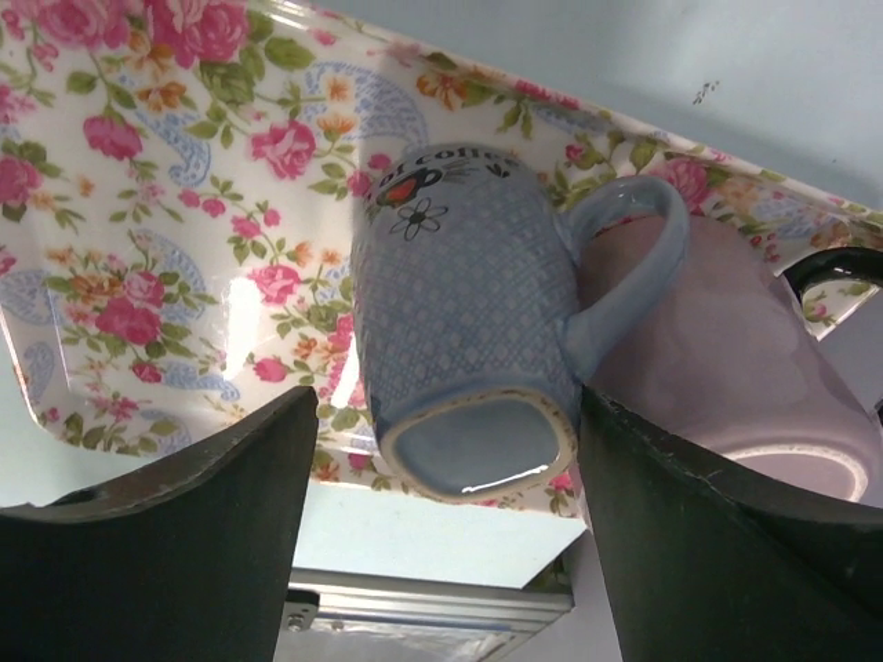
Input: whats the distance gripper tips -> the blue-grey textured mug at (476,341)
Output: Approx. 1.5 inches.
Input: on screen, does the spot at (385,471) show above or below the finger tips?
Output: Below.
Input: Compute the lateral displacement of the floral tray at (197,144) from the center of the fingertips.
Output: Left by 2.9 inches.
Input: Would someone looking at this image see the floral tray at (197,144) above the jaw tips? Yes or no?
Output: Yes.
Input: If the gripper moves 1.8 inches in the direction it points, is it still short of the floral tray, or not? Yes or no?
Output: Yes.
